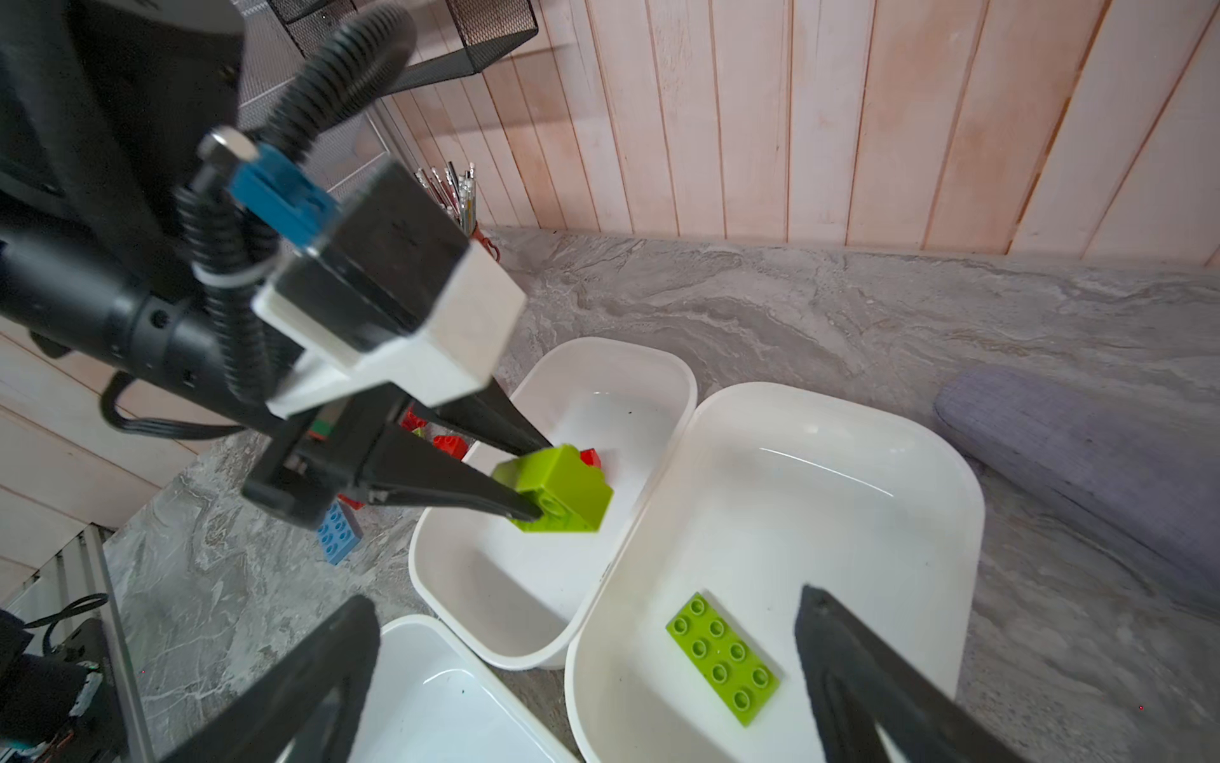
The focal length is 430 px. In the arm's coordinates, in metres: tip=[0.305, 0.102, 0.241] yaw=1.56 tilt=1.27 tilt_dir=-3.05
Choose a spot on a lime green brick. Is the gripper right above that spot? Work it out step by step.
Lime green brick: at (743, 681)
Spot straight below the gripper: (706, 744)
Error right in the picture ~ 0.028 m
Error up in the picture ~ 0.025 m
Picture right, in the arm's axes = (cos(yaw), sin(yaw)) = (cos(1.56), sin(1.56)) = (0.011, 1.000)
Picture up, in the arm's axes = (-sin(yaw), cos(yaw)) = (-1.000, 0.011)
Move = error right * picture right + error up * picture up = 0.028 * (0.011, 1.000) + 0.025 * (-1.000, 0.011) = (-0.025, 0.028) m
New position = tip + move = (0.305, 0.102) + (-0.025, 0.028) = (0.280, 0.130) m
Length of the move = sqrt((-0.025)**2 + 0.028**2) = 0.038 m
Lined up (within 0.02 m)? 0.038 >= 0.02, so no
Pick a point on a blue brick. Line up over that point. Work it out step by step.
Blue brick: at (340, 533)
Spot straight below the gripper: (706, 744)
Error right in the picture ~ -0.330 m
Error up in the picture ~ 0.169 m
Picture right, in the arm's axes = (cos(yaw), sin(yaw)) = (cos(1.56), sin(1.56)) = (0.011, 1.000)
Picture up, in the arm's axes = (-sin(yaw), cos(yaw)) = (-1.000, 0.011)
Move = error right * picture right + error up * picture up = -0.330 * (0.011, 1.000) + 0.169 * (-1.000, 0.011) = (-0.173, -0.328) m
New position = tip + move = (0.305, 0.102) + (-0.173, -0.328) = (0.132, -0.226) m
Length of the move = sqrt((-0.173)**2 + (-0.328)**2) = 0.371 m
Lined up before the move (within 0.02 m)? 0.371 >= 0.02, so no
